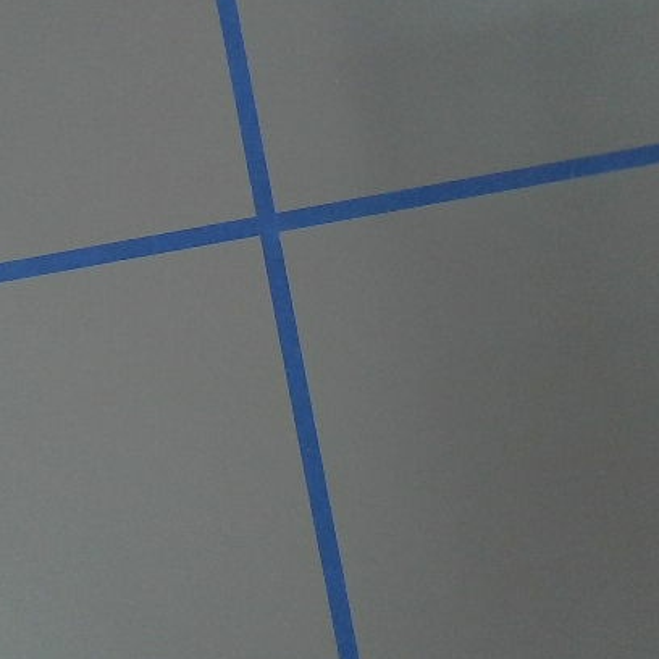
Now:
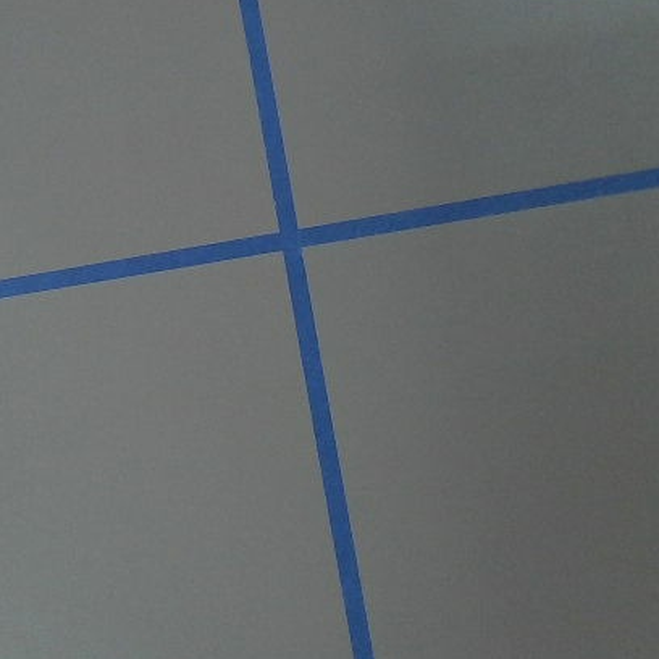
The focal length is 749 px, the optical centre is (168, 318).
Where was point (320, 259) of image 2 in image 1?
[297, 243]
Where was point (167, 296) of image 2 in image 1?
[142, 284]
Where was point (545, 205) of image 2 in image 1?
[517, 188]
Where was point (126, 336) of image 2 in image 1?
[101, 326]
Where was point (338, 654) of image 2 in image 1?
[321, 639]
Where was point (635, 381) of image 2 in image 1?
[603, 361]
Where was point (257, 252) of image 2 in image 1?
[234, 237]
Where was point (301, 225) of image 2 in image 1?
[278, 209]
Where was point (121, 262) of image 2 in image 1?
[94, 250]
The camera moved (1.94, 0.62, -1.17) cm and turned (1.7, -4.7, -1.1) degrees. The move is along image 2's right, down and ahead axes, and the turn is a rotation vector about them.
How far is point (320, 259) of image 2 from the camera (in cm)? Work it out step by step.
Same point in image 1: (297, 243)
Lens distortion: small
With the camera's turn undone = (297, 243) rotated by (-1.7, 4.7, 1.1) degrees = (362, 267)
Parallax in x = 362 − 320 = 42 px
Pixels from centre = 362 − 168 = 194 px
Depth = (focal length × move right − pixels from centre × move ahead) / parallax = (749 × 1.94 − 194 × (-1.17)) / 42 = (1453.06 − (-226.98)) / 42 = 1680.04 / 42 = 40.0 cm
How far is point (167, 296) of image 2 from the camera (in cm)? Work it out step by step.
Same point in image 1: (142, 284)
Lens distortion: small
With the camera's turn undone = (142, 284) rotated by (-1.7, 4.7, 1.1) degrees = (204, 306)
Parallax in x = 204 − 167 = 37 px
Pixels from centre = 204 − 168 = 36 px
Depth = (focal length × move right − pixels from centre × move ahead) / parallax = (749 × 1.94 − 36 × (-1.17)) / 37 = (1453.06 − (-42.12)) / 37 = 1495.18 / 37 = 40.4 cm
